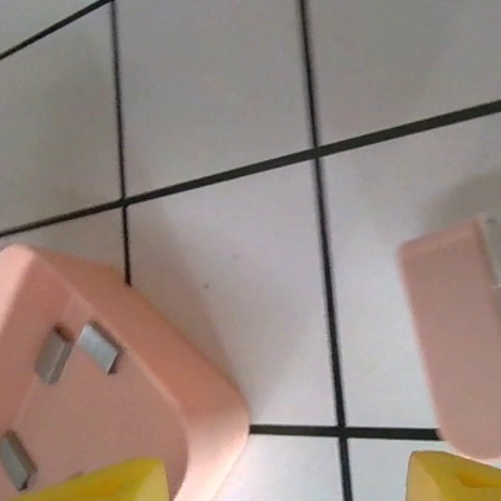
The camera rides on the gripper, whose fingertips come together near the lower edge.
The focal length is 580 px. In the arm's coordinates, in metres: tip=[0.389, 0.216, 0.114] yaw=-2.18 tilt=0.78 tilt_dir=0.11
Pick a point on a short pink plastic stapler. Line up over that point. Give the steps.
Short pink plastic stapler: pixel (469, 338)
Spot straight below the gripper: (421, 426)
Error right in the image ≈ 0.012 m
Error up in the image ≈ 0.022 m
Image right, in the arm's axes = (cos(yaw), sin(yaw)) = (cos(-2.18), sin(-2.18)) = (-0.572, -0.820)
Image up, in the arm's axes = (-sin(yaw), cos(yaw)) = (0.820, -0.572)
Move = error right × image right + error up × image up = 0.012 × (-0.572, -0.820) + 0.022 × (0.820, -0.572) = (0.011, -0.022) m
New position = tip + move = (0.389, 0.216) + (0.011, -0.022) = (0.400, 0.194) m
Distance to move = √(0.011² + (-0.022)²) = 0.025 m
Already lined up (within 0.02 m)? 0.025 ≥ 0.02, so no
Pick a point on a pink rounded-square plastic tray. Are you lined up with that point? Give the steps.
Pink rounded-square plastic tray: pixel (206, 427)
Spot straight below the gripper: (421, 426)
Error right in the image ≈ -0.074 m
Error up in the image ≈ -0.007 m
Image right, in the arm's axes = (cos(yaw), sin(yaw)) = (cos(-2.18), sin(-2.18)) = (-0.572, -0.820)
Image up, in the arm's axes = (-sin(yaw), cos(yaw)) = (0.820, -0.572)
Move = error right × image right + error up × image up = -0.074 × (-0.572, -0.820) + (-0.007) × (0.820, -0.572) = (0.037, 0.065) m
New position = tip + move = (0.389, 0.216) + (0.037, 0.065) = (0.426, 0.281) m
Distance to move = √(0.037² + 0.065²) = 0.075 m
Lined up (within 0.02 m)? 0.075 ≥ 0.02, so no
